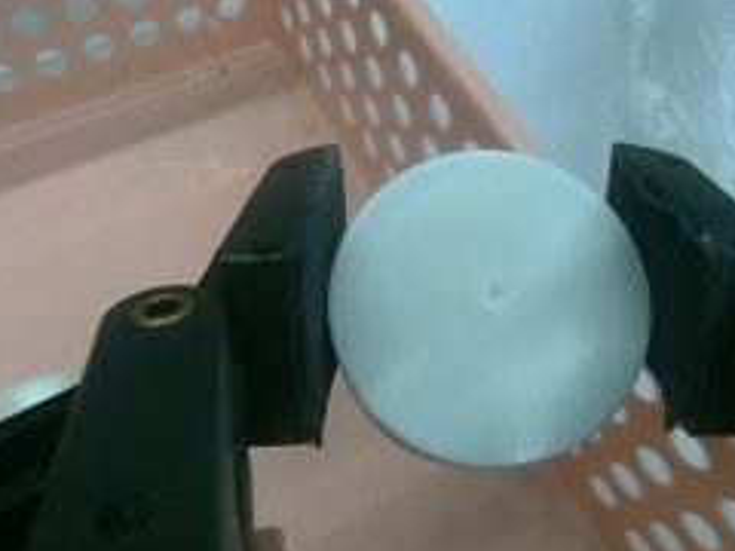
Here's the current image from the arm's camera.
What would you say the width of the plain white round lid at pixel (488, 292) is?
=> That'd be about 39 mm.
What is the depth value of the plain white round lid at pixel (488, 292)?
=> Somewhere near 77 mm.
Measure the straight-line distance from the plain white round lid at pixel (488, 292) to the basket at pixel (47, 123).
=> I get 204 mm.
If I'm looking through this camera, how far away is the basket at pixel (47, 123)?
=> Estimated at 220 mm.
